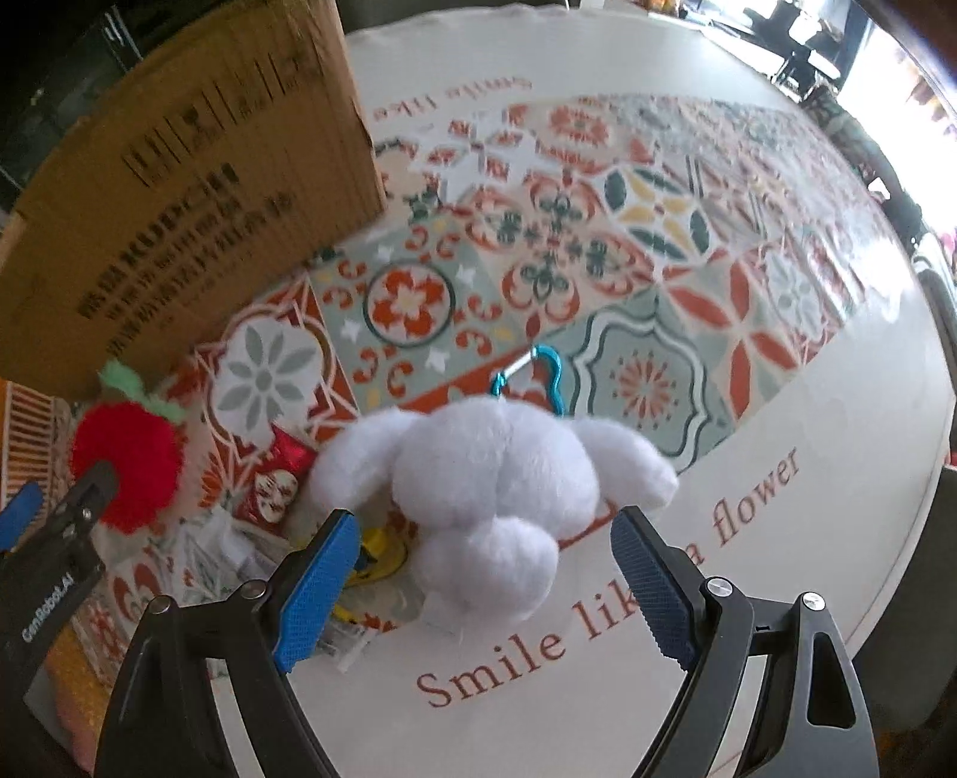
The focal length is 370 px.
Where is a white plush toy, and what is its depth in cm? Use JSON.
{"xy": [496, 479], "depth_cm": 12.2}
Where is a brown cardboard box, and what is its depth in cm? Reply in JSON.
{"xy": [227, 160], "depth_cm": 9.5}
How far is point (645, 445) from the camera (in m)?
0.144
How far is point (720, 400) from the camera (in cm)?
18.8
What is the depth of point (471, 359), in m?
0.185
